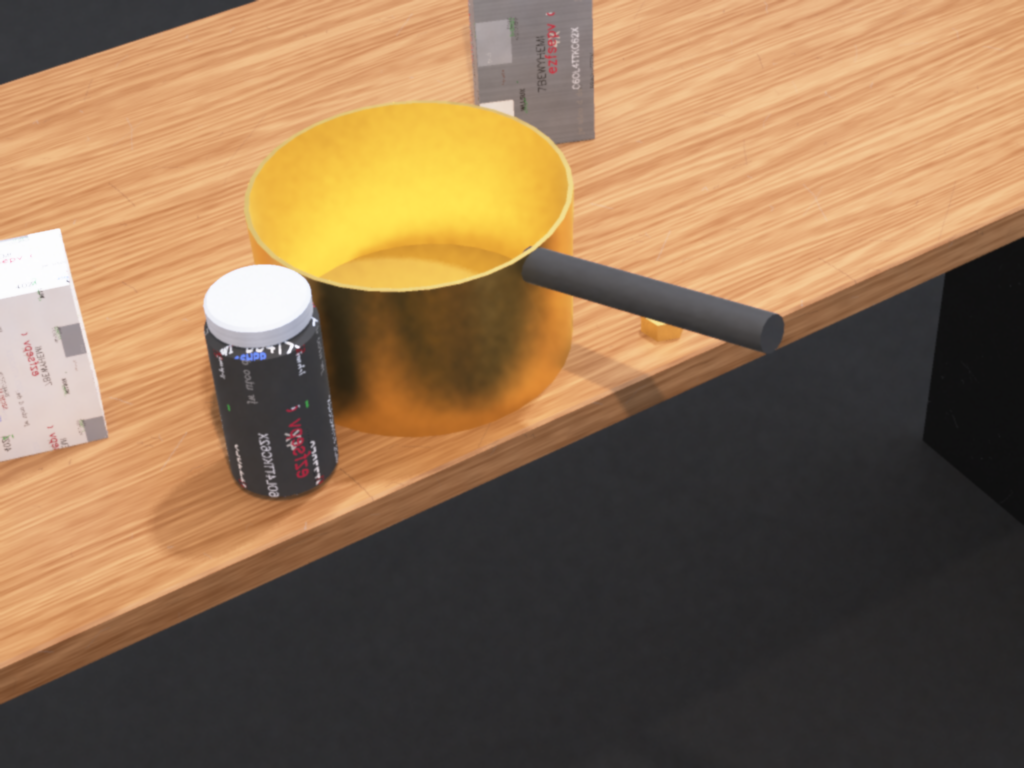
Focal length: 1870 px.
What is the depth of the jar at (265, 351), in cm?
111.2
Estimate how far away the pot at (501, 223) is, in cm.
124.0
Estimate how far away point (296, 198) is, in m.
1.207
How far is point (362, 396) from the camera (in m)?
1.122
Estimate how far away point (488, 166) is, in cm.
122.6
